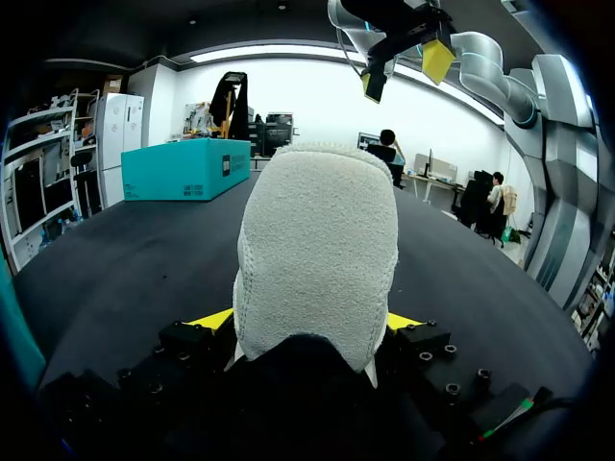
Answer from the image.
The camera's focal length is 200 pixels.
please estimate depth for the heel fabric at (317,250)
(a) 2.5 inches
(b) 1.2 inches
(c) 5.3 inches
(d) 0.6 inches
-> a
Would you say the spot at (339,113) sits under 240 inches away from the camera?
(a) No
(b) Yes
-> b
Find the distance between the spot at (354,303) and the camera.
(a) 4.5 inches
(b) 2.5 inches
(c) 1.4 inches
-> b
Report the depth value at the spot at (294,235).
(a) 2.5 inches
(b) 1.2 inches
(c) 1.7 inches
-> a
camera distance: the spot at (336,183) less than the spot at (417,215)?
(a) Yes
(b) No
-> a
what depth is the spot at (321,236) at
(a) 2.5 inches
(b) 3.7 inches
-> a
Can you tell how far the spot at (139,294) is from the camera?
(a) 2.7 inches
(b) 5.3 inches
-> b
